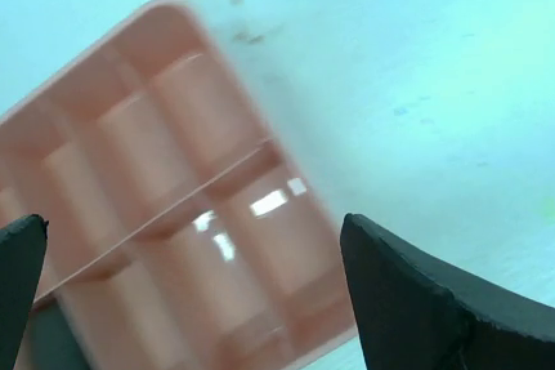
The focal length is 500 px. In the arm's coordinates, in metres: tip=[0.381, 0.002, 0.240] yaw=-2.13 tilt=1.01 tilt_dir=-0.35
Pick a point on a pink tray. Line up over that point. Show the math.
Pink tray: pixel (195, 275)
Going straight down, the gripper lands at: (303, 216)
Gap right in the image ≈ -0.080 m
Gap up in the image ≈ -0.044 m
Image right, in the arm's axes = (cos(yaw), sin(yaw)) = (cos(-2.13), sin(-2.13)) = (-0.531, -0.848)
Image up, in the arm's axes = (-sin(yaw), cos(yaw)) = (0.848, -0.531)
Move = gap right · image right + gap up · image up = -0.080 · (-0.531, -0.848) + (-0.044) · (0.848, -0.531) = (0.005, 0.091) m
Target = tip + move = (0.381, 0.002) + (0.005, 0.091) = (0.386, 0.093) m
Distance to move = √(0.005² + 0.091²) = 0.091 m
Lined up before the move (within 0.02 m)? 0.091 ≥ 0.02, so no
